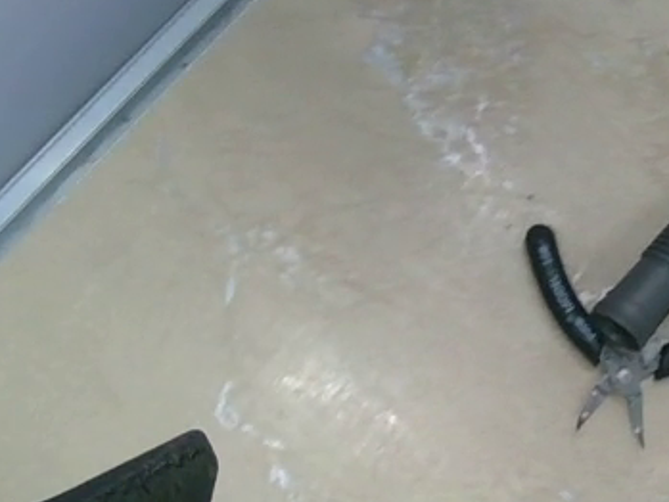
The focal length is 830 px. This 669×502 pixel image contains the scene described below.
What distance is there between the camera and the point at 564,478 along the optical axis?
31.2 centimetres

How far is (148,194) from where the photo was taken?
14.38 inches

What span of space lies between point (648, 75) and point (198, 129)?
0.640ft

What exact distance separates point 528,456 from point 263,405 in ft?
0.35

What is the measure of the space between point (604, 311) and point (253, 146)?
0.533 feet

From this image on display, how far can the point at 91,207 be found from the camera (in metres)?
0.37

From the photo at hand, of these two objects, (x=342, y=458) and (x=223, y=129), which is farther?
(x=223, y=129)

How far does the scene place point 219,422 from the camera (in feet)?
1.11

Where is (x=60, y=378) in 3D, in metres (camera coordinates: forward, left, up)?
(0.350, 0.104, -0.051)

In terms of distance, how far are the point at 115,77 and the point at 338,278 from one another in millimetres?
133

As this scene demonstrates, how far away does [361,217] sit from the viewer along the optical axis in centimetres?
35.0

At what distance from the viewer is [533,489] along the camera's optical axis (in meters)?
0.31

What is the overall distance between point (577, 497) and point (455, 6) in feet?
0.71

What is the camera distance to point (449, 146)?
0.35 m

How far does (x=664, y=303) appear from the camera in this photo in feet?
0.97

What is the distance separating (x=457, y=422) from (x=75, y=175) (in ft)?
0.61

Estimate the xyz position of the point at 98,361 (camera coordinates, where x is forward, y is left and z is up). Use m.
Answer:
(0.350, 0.090, -0.044)

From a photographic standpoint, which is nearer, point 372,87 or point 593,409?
point 593,409

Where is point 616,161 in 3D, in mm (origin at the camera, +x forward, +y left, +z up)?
(341, -120, 39)

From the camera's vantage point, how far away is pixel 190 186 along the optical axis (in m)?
0.36
